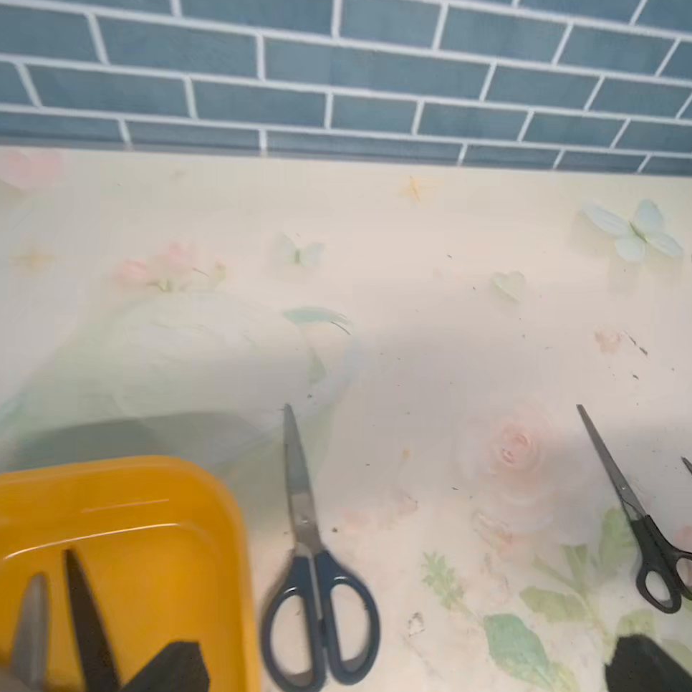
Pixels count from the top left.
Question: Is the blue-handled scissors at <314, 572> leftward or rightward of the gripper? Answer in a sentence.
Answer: The lateral correction needed for the blue-handled scissors at <314, 572> is to the left.

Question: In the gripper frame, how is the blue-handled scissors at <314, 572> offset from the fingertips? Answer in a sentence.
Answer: In the end effector's frame, the offset from the fingertips to the blue-handled scissors at <314, 572> is 5.7 cm left, 15.0 cm down and 14.8 cm forward.

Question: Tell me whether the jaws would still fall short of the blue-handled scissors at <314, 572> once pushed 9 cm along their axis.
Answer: Yep

